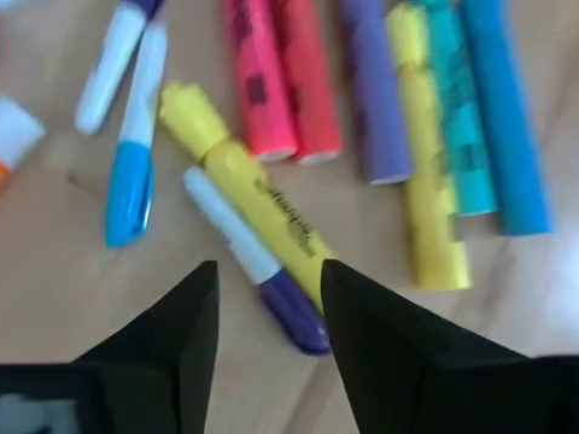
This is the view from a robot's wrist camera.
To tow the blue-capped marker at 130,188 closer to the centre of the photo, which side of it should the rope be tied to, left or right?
Right.

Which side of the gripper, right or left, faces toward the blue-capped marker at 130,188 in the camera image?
Left.

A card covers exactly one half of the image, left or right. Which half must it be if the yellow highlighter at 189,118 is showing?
Right.

